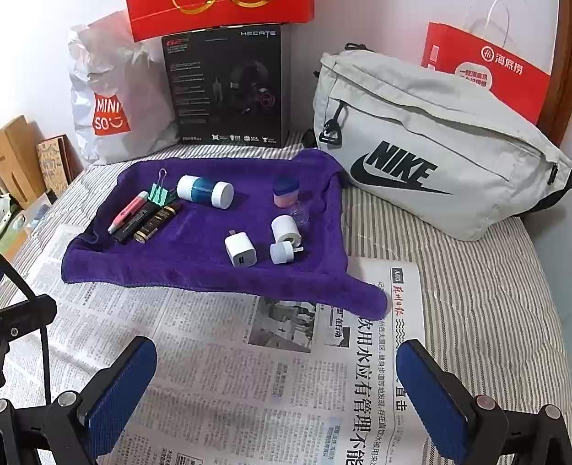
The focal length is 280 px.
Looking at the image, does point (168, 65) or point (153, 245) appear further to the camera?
point (168, 65)

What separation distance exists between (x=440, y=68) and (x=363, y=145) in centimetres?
19.8

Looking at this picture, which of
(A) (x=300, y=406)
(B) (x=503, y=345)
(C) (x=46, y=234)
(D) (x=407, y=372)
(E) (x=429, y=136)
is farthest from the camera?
(C) (x=46, y=234)

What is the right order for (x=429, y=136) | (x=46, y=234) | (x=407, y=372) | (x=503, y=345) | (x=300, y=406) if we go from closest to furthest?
(x=407, y=372) < (x=300, y=406) < (x=503, y=345) < (x=429, y=136) < (x=46, y=234)

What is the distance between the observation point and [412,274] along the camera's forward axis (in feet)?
0.970

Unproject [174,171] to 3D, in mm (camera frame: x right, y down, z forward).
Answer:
(-180, -102, 425)

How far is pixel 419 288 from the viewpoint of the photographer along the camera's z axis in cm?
28.4

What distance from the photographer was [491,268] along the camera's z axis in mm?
318

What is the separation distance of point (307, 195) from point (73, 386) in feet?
1.240

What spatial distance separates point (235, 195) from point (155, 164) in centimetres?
15.5

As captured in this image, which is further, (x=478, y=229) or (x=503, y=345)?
(x=478, y=229)

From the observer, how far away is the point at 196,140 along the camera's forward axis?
20.62 inches

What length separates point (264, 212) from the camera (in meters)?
0.375

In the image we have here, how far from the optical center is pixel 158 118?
0.471m

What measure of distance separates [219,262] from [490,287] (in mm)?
349

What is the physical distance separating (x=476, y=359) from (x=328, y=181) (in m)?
0.293

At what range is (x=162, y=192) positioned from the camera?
38.7 cm

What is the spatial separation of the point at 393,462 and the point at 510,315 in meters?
0.238

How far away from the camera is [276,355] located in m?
0.243

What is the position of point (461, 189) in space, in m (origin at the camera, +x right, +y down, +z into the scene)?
(0.223, -0.060, 0.306)

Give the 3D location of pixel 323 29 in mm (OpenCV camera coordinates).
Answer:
(71, -372, 414)

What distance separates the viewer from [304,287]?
271mm

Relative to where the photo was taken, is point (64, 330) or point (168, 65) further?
point (168, 65)
